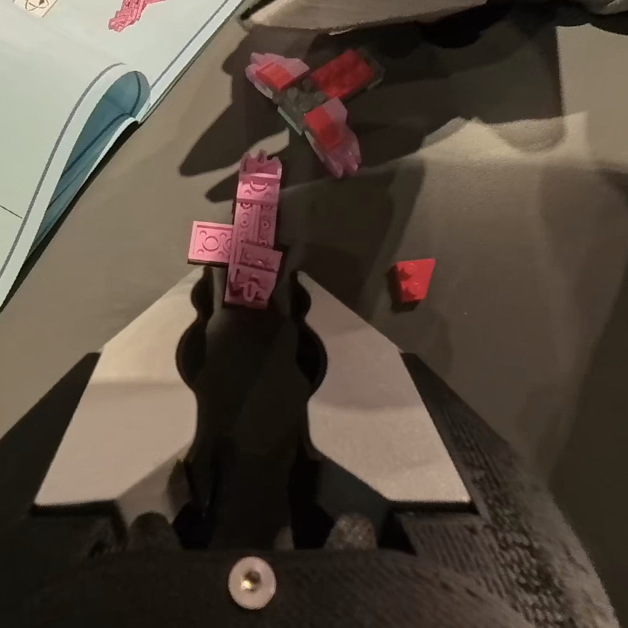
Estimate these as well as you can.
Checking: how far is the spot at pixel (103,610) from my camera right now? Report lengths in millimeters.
44 mm
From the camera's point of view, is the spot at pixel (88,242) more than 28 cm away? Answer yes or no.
no
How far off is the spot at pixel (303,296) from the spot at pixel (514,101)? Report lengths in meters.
0.15 m
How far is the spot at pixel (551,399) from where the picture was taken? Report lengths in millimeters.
164 mm
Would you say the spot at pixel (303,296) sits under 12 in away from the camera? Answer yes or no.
yes
